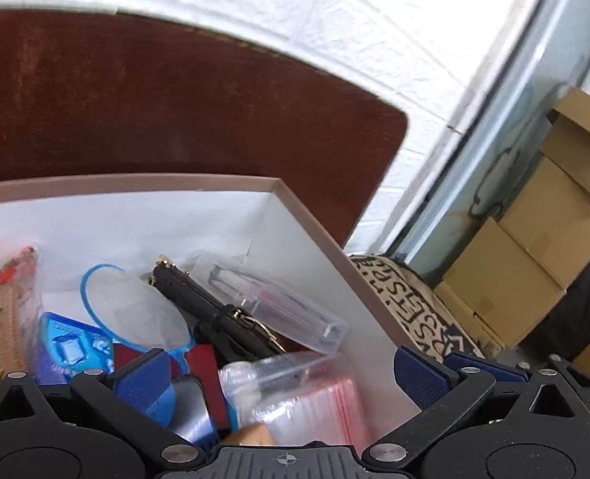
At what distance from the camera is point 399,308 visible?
474 mm

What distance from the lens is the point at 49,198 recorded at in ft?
0.649

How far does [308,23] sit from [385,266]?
38.3 centimetres

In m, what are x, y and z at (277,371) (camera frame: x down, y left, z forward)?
(0.089, 0.012, 0.229)

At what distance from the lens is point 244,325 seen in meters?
0.257

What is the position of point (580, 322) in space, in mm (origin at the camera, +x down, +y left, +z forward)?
(392, -1483, 1348)

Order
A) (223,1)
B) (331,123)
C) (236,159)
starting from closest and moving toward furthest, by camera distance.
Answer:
1. (223,1)
2. (236,159)
3. (331,123)

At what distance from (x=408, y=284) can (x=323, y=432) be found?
0.366 m

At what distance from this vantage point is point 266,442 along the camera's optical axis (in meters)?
0.180

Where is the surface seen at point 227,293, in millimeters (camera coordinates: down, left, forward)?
(44, 54, 279)

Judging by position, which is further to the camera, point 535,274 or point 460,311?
point 460,311

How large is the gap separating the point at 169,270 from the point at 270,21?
227mm

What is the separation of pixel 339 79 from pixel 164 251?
22.3 cm

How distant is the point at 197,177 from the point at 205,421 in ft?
0.594

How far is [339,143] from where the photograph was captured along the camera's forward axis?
0.360m

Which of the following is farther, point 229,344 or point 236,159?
point 236,159

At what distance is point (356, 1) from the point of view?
0.296m

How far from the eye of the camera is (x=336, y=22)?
30.2cm

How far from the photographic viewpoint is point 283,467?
51 mm

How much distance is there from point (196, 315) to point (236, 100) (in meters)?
0.169

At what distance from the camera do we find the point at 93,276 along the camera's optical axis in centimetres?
23.1

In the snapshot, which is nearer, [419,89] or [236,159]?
[236,159]

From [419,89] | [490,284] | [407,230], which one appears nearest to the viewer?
[419,89]
